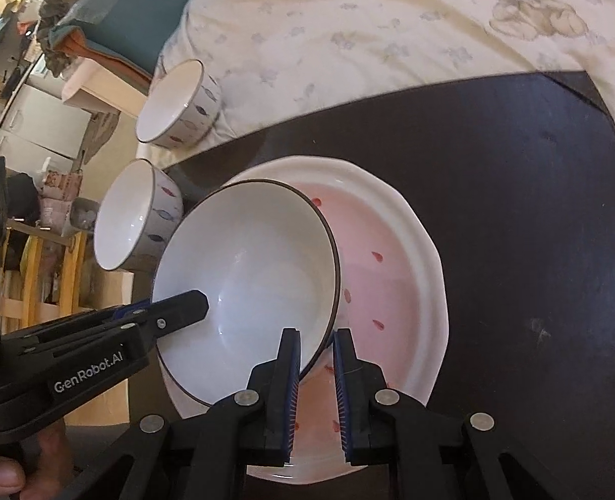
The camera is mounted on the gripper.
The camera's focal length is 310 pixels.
**Question:** is the spot at [81, 310] nearer to camera compared to the spot at [253, 393]
**Answer:** No.

**Question:** Is the gap between the camera and the spot at [505, 246] smaller than 0.1 m?
**Answer:** No.

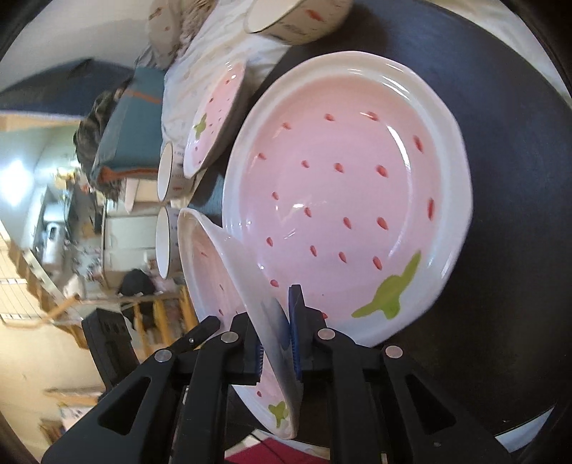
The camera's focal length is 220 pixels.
**Question:** is the spot at [417, 235] nearer to camera compared to the spot at [447, 165]
**Answer:** No.

**Question:** Is the gap between the camera and the spot at [230, 58] smaller than 0.1 m?
**Answer:** No.

